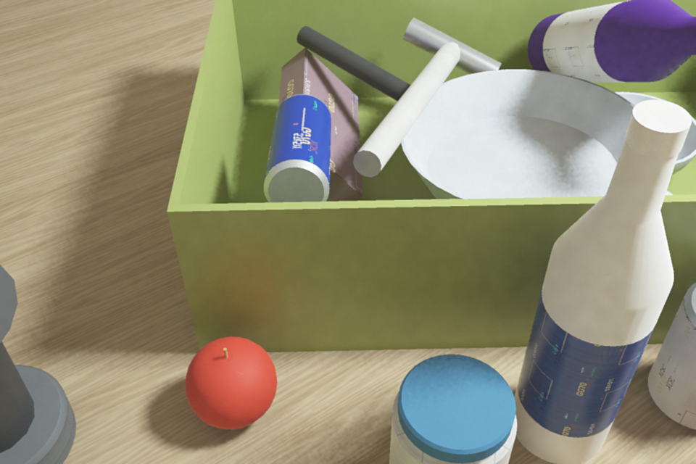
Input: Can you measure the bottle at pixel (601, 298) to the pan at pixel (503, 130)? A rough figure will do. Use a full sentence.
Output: Taking depth into account, the bottle at pixel (601, 298) and the pan at pixel (503, 130) are 37 centimeters apart.
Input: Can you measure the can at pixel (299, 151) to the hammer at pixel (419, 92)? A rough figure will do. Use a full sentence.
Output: Taking depth into account, the can at pixel (299, 151) and the hammer at pixel (419, 92) are 17 centimeters apart.
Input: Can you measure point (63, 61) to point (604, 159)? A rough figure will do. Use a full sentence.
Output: Taking depth into account, point (63, 61) and point (604, 159) are 72 centimeters apart.
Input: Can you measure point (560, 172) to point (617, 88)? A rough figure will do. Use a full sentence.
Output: Taking depth into account, point (560, 172) and point (617, 88) are 28 centimeters apart.
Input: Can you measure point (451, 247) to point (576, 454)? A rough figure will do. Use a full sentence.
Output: Taking depth into account, point (451, 247) and point (576, 454) are 18 centimeters apart.
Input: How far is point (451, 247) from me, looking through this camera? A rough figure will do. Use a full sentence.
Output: The distance between the lens and point (451, 247) is 58 centimeters.
